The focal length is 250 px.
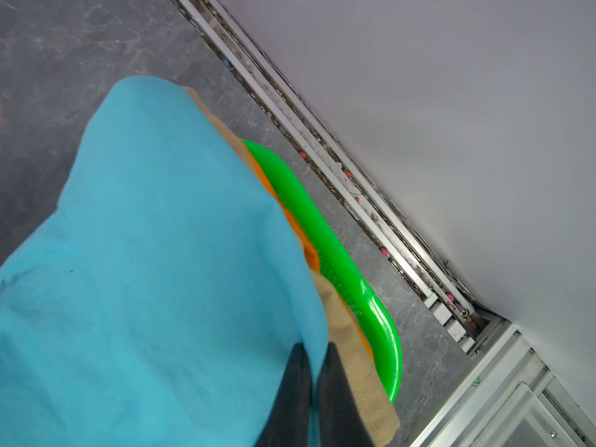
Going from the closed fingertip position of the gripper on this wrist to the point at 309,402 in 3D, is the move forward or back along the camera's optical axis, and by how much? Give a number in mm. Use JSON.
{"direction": "back", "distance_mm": 22}

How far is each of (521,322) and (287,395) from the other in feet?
1.218

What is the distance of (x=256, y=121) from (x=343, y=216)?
0.153 meters

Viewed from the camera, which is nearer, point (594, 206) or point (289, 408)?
point (289, 408)

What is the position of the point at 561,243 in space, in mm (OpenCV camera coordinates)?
(184, 13, 167)

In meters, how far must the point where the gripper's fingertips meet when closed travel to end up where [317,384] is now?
0.021

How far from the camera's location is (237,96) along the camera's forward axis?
1.013 feet

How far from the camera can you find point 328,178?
32.8 centimetres

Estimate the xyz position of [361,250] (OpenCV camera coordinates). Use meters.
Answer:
(0.080, 0.032, 0.311)

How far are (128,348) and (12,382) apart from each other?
8.9 centimetres

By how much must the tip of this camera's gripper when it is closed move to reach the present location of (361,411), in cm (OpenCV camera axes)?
(3.9, 6.9, 7.3)

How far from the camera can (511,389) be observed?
31.8 centimetres

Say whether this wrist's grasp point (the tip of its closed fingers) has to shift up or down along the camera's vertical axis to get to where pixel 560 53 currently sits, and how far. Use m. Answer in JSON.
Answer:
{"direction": "up", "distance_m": 0.119}

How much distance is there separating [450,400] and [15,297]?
0.430 meters

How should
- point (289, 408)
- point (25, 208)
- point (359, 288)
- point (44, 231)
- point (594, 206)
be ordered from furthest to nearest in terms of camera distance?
point (25, 208), point (359, 288), point (44, 231), point (594, 206), point (289, 408)

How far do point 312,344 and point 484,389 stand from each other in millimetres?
366

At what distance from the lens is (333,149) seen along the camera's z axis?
0.358 metres

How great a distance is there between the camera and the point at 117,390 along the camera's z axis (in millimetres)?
149

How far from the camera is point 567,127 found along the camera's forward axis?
0.393 feet

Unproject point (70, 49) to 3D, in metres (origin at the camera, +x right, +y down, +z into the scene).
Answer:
(-0.266, -0.189, 0.301)

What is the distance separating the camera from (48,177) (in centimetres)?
29.3

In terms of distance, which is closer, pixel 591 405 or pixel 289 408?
pixel 289 408

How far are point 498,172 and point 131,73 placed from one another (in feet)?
1.273

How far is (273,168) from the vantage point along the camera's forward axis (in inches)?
8.21

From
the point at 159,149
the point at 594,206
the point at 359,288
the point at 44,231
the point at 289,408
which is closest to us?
the point at 289,408

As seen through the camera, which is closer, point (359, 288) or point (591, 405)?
point (359, 288)

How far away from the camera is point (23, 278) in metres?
0.164
